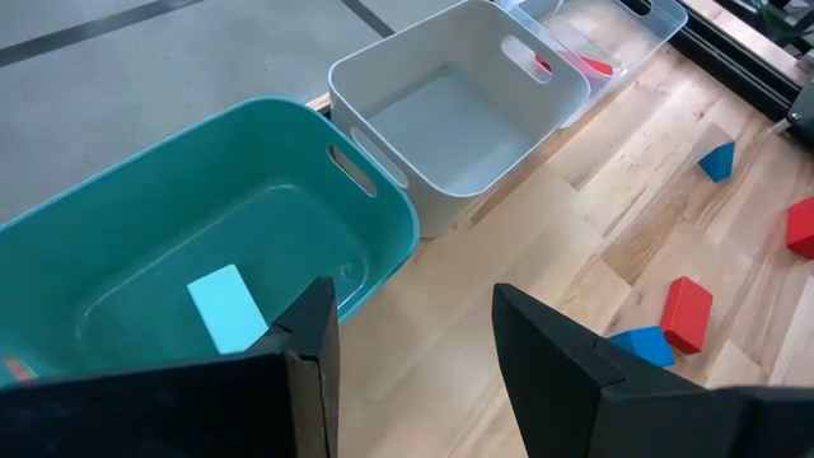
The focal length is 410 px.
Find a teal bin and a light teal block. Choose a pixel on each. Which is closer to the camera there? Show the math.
Teal bin: pixel (191, 242), depth ≈ 28.8 cm
Light teal block: pixel (228, 305), depth ≈ 24.4 cm
Compare the depths: 24.4 < 28.8
Answer: light teal block
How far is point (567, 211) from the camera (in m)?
0.384
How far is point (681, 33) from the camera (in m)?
0.555
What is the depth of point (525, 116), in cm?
39.1
